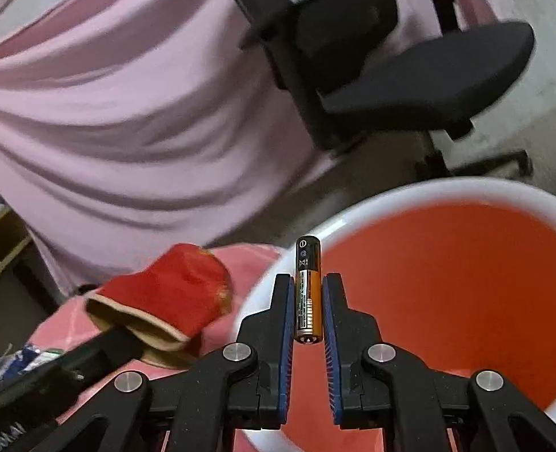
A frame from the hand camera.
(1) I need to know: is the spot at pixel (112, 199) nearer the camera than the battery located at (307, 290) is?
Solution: no
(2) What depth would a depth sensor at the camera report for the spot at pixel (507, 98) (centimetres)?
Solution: 102.8
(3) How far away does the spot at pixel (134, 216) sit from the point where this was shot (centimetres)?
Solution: 108.9
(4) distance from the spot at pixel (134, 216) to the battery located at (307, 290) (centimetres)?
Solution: 108.9
